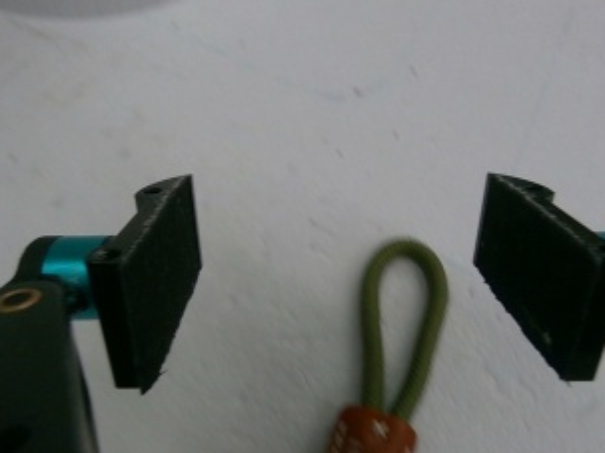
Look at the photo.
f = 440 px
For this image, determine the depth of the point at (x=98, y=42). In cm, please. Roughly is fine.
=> About 21 cm from the camera.
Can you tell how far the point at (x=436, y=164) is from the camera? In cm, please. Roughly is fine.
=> Depth: 19 cm.
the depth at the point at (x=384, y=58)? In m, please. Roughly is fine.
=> That's 0.22 m.
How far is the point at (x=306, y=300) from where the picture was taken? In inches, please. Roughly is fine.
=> It's about 6 in away.
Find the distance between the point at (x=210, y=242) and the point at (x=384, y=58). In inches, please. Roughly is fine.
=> roughly 5 in
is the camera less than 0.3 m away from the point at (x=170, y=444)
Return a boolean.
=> True
